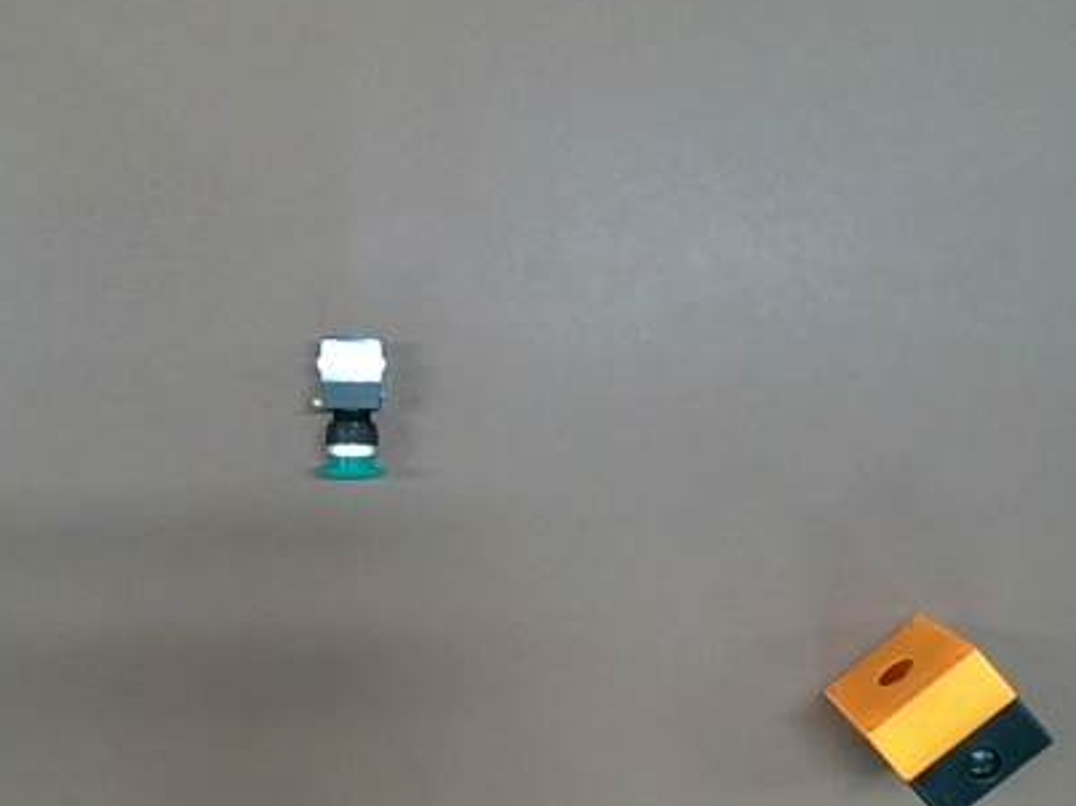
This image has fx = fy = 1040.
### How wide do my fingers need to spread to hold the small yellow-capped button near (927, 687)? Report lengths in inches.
2.9in.

